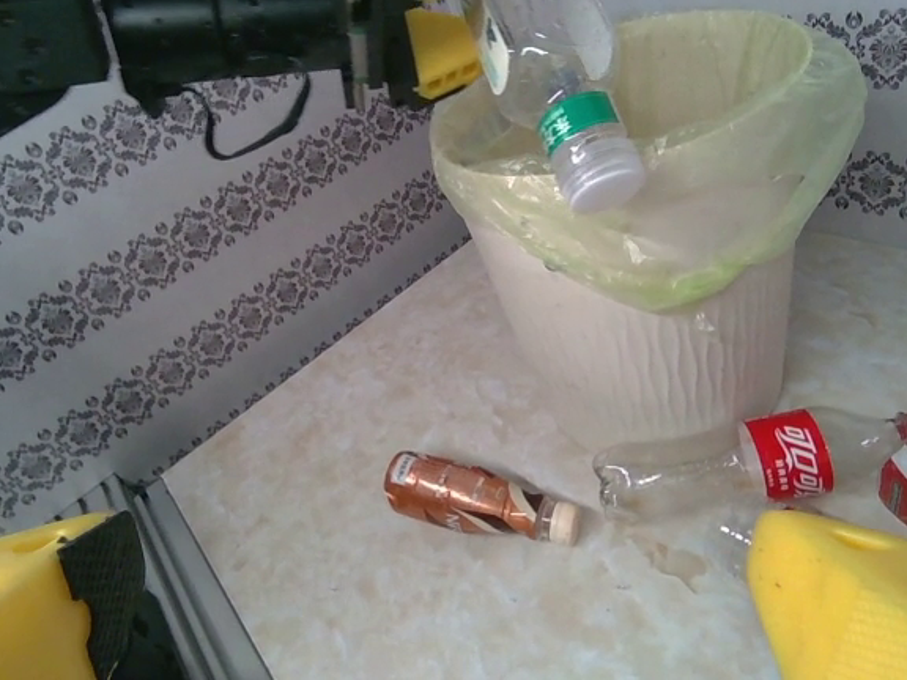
**Question:** My fingers vs the brown-labelled bottle: how far apart, left to right? I need it in inches.
**Answer:** 1.0 inches right

**Question:** if the hand moves 5 inches straight ahead, does it still fall short of the brown-labelled bottle
Reply YES or NO.
**Answer:** YES

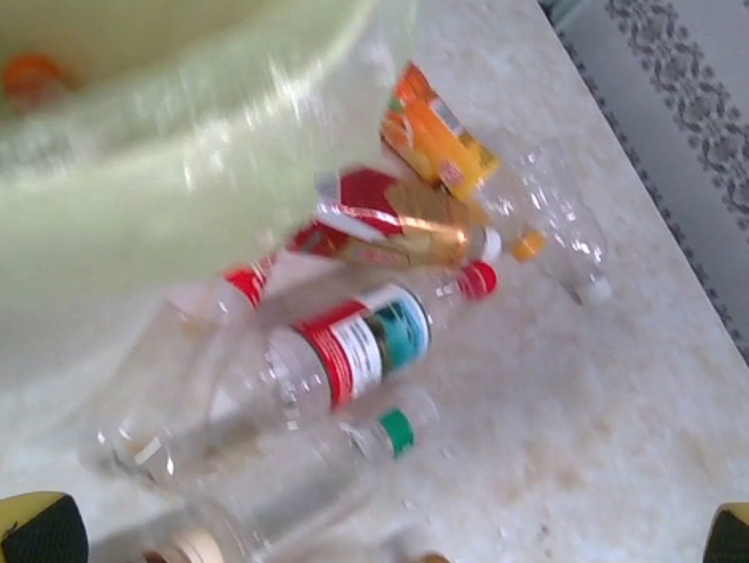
**Question:** My fingers vs the orange cap at 35,72: how far apart, left to right? I need it in inches.
**Answer:** 7.6 inches left

**Question:** if the hand moves 6.4 inches straight ahead, does it still fall short of the orange cap at 35,72
Reply YES or NO.
**Answer:** YES

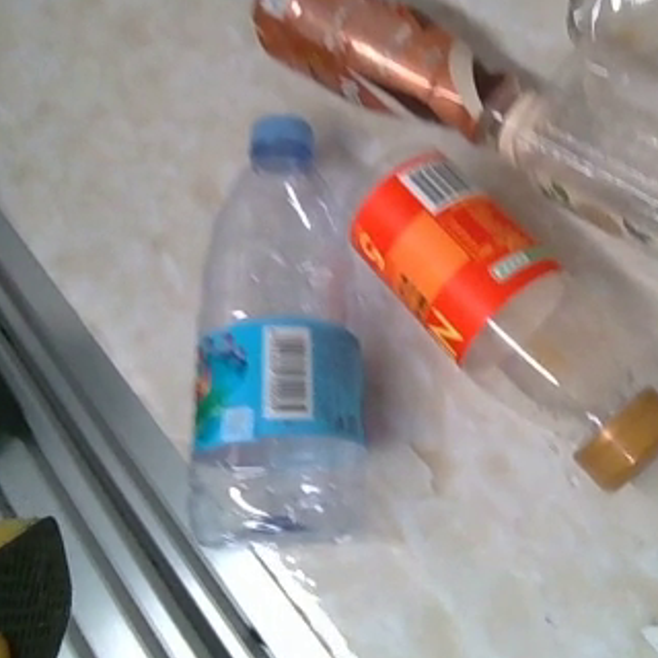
**Question:** My fingers vs the blue-label bottle at 274,371: how far apart, left to right? I need it in inches.
**Answer:** 1.8 inches left

**Question:** if the hand moves 4 inches straight ahead, does it still fall short of the blue-label bottle at 274,371
Reply YES or NO.
**Answer:** YES

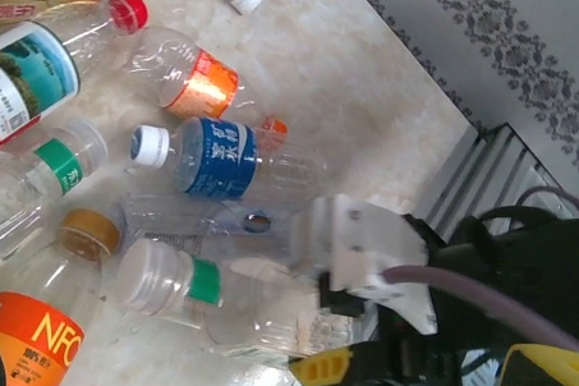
**Question:** My fingers vs the orange-label bottle at 26,376: how far apart, left to right? I need it in inches.
**Answer:** 4.6 inches left

